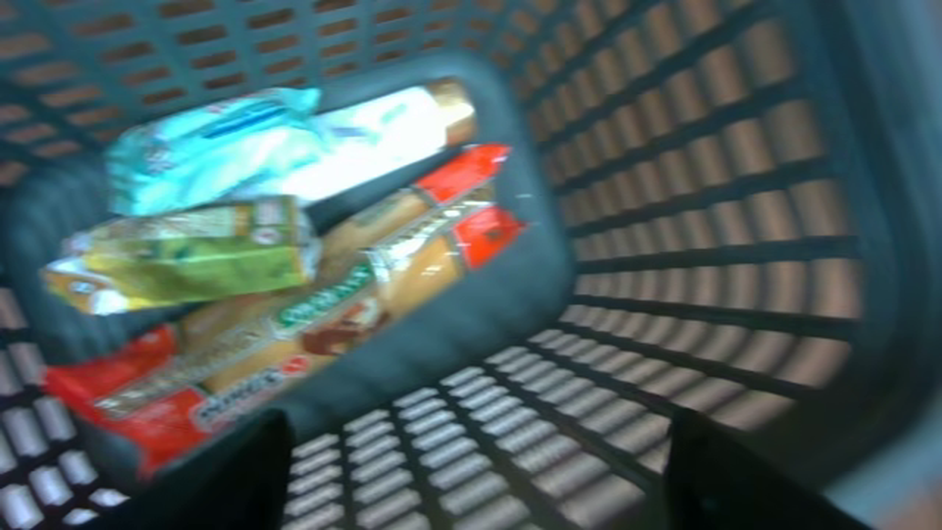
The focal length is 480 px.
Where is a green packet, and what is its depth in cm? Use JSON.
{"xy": [221, 251], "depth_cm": 26.8}
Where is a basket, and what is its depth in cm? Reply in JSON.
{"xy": [704, 287], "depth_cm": 27.2}
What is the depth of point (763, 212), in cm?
23.1
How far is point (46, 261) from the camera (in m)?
0.30
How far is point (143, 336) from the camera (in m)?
0.30
